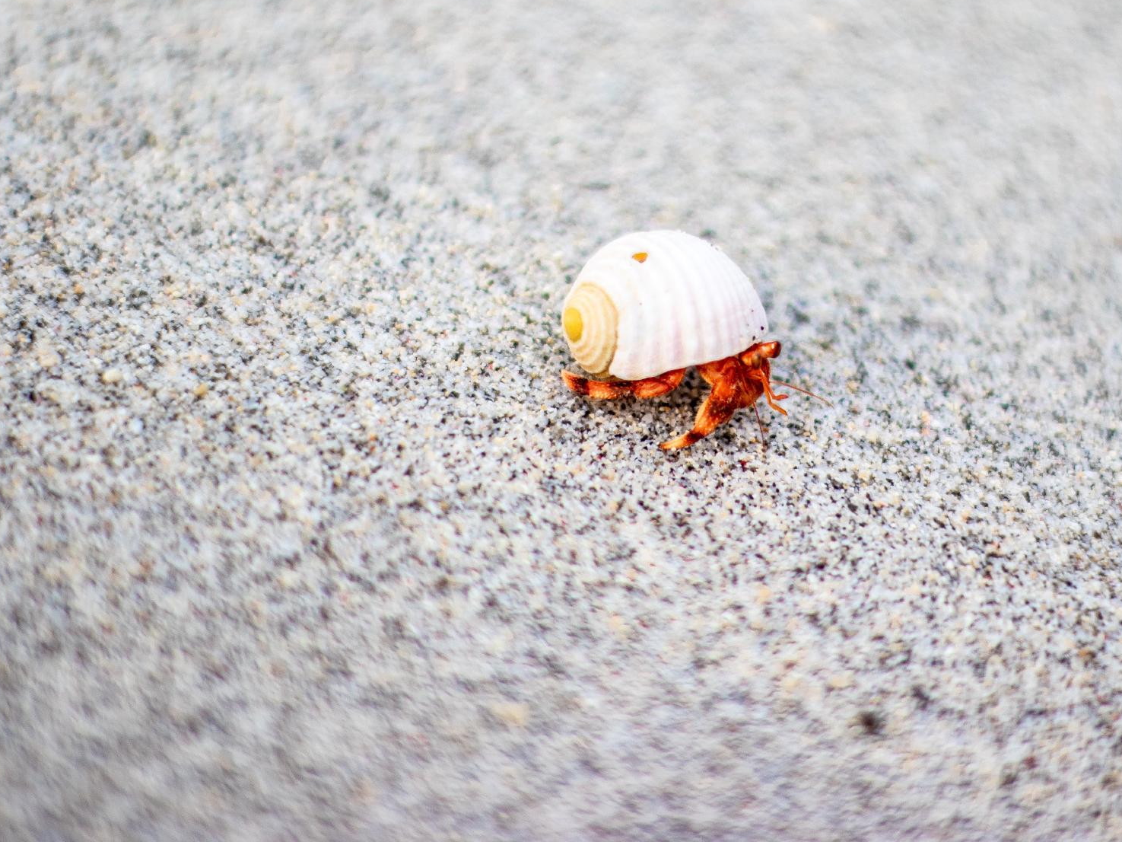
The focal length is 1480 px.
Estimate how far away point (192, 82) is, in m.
0.18
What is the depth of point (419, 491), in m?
0.15
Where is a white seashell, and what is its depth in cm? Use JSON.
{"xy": [659, 307], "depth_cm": 14.8}
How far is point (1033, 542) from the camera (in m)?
0.15
